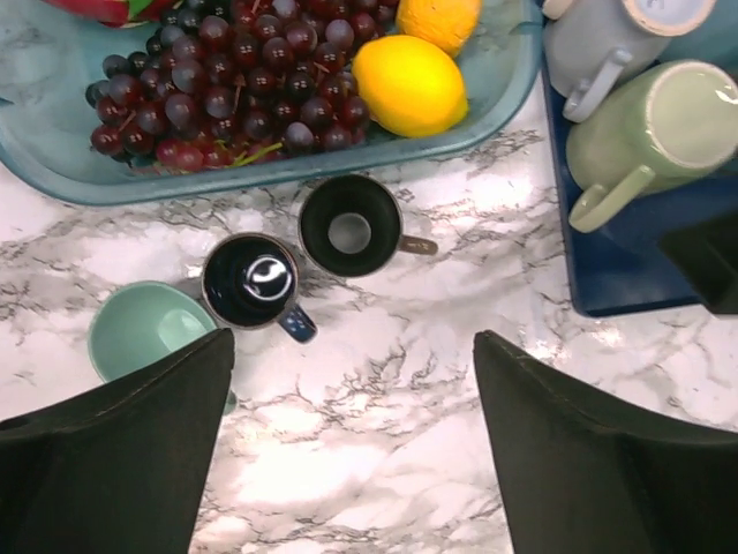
- In a 1x2 grid whose cells are indexed by decreasing x, which cell contains the green cup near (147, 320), column 1 or column 0?
- column 1
- If the arm slides the blue mug near (249, 271) to the right in the image, does that move it toward or away from the green mug near (664, 129)?
- toward
- If rows were numbered upward starting from the bottom edge, which of the blue mug near (249, 271) or the green mug near (664, 129) would be in a higher-numbered row?
- the green mug
- Suppose the camera faces due south. Is the green mug near (664, 129) on the west or east side of the green cup?
- west
- If fog creeps into the image from the bottom edge, which of the green cup or the green mug near (664, 129) is swallowed first?
- the green cup
- Suppose the blue mug near (249, 271) is slid to the left in the camera's view while the gripper stays still. Relative to the gripper, is the blue mug near (249, 271) moving toward it or away from it?
- away from it
